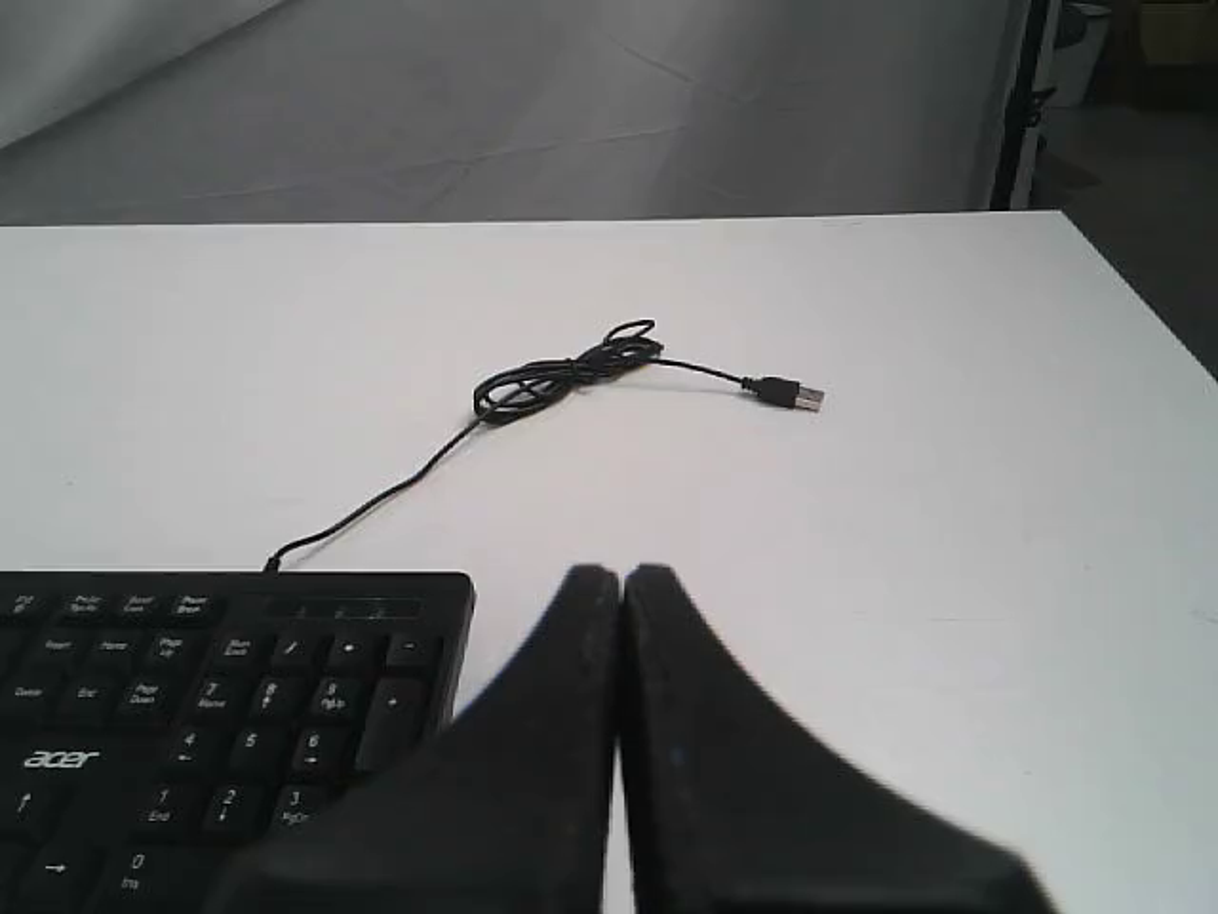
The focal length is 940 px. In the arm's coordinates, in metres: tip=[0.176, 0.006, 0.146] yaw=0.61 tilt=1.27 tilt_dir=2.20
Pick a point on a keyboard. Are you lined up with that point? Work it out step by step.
Keyboard: at (208, 703)
Spot straight below the gripper: below the image
Gap right in the image ~ -0.132 m
Gap up in the image ~ 0.108 m
Image right, in the arm's axes = (cos(yaw), sin(yaw)) = (cos(0.61), sin(0.61)) = (0.820, 0.573)
Image up, in the arm's axes = (-sin(yaw), cos(yaw)) = (-0.573, 0.820)
Move = gap right * image right + gap up * image up = -0.132 * (0.820, 0.573) + 0.108 * (-0.573, 0.820) = (-0.170, 0.013) m
Goal = tip + move = (0.176, 0.006) + (-0.170, 0.013) = (0.006, 0.019) m
Distance to move = sqrt((-0.170)**2 + 0.013**2) = 0.170 m
Lined up (within 0.02 m)? 0.170 >= 0.02, so no
